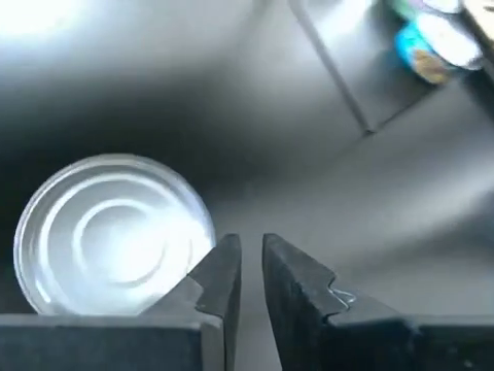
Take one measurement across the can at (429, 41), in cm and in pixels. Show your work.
Physical span ~ 7.7 cm
Edges: (410, 22), (458, 70)
Span in the image = sqrt((458 - 410)**2 + (70 - 22)**2) = 68 px
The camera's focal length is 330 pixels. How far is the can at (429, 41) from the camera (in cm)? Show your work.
Distance from the camera = focal length * physical span / span in the image = 330 * 7.7 / 68 = 37.4 cm
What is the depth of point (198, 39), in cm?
26.7
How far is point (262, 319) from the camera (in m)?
0.193
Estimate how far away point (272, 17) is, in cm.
31.9
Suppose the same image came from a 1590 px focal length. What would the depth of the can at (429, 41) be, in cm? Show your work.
Distance from the camera = focal length * physical span / span in the image = 1590 * 7.7 / 68 = 180.0 cm
